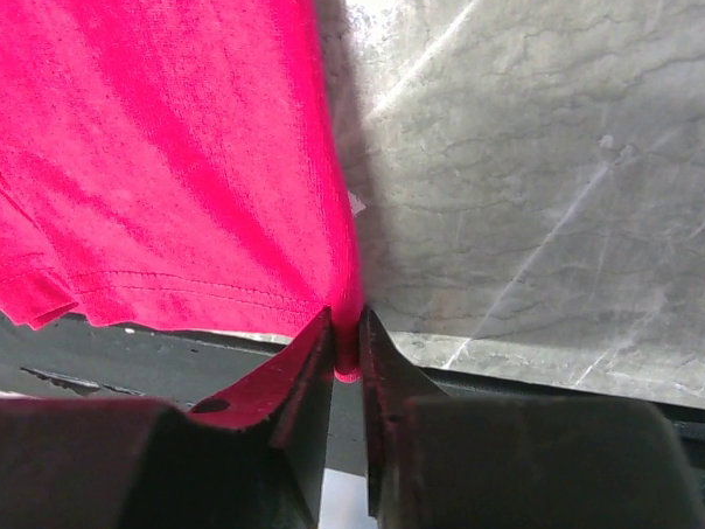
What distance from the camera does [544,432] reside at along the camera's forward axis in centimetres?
3.2

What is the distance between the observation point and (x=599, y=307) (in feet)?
0.38

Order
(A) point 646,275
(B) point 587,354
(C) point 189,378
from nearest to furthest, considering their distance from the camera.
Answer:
(A) point 646,275, (B) point 587,354, (C) point 189,378

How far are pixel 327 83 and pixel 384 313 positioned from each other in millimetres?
76

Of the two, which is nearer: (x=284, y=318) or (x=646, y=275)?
(x=646, y=275)

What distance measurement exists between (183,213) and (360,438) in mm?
144

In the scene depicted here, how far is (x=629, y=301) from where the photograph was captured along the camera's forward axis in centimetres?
11.1

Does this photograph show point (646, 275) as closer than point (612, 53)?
No

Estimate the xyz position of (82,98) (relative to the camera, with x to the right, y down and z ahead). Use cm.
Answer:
(-6.6, -4.0, 11.2)

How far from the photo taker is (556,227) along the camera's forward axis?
102mm

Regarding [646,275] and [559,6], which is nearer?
[559,6]

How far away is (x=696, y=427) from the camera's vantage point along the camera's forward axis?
5.50 inches

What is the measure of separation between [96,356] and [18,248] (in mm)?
99

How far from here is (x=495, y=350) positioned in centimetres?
14.3

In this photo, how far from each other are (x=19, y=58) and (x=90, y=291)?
0.08 m

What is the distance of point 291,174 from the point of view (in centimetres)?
11.0

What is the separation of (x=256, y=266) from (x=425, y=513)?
11.4 cm

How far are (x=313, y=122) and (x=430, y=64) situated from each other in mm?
27

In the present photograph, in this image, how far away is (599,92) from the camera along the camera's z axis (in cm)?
7.8

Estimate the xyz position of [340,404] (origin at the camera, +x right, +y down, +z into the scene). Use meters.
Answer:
(-0.005, 0.061, 0.200)

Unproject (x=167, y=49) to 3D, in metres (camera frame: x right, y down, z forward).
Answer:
(-0.039, -0.045, 0.097)

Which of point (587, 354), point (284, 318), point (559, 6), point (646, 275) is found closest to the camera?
point (559, 6)

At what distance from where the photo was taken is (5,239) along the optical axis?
0.17 m
